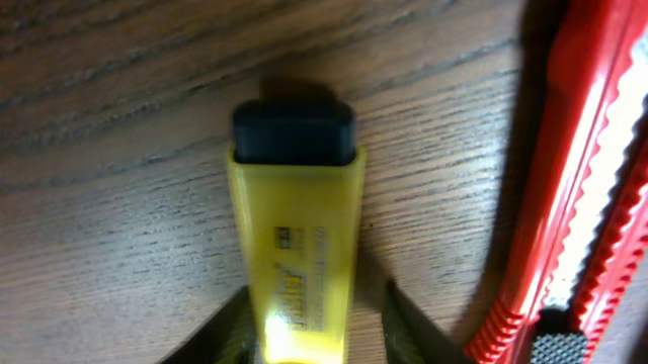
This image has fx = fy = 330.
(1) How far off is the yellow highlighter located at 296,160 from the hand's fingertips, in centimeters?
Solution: 5.3 cm.
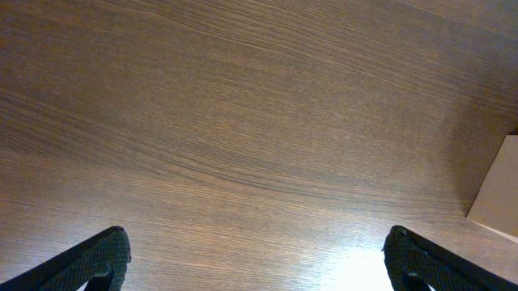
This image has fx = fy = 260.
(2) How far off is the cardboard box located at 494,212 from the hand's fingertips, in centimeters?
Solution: 41.6 cm.
